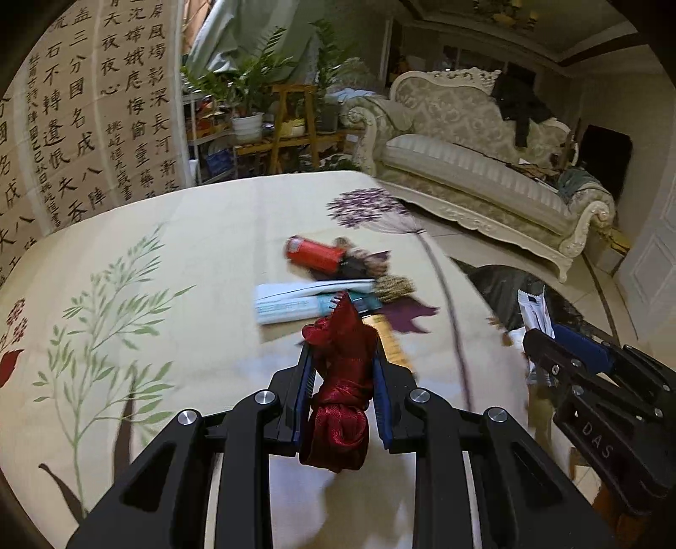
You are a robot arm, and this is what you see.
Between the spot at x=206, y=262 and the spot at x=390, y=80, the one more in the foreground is the spot at x=206, y=262.
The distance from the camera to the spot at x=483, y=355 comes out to 17.4 centimeters.
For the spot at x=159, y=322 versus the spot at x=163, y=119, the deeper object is the spot at x=163, y=119.
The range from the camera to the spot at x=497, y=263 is 134.1 centimeters.
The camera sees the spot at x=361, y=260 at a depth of 21.9 centimeters.
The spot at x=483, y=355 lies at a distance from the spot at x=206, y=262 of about 25.9 centimeters.
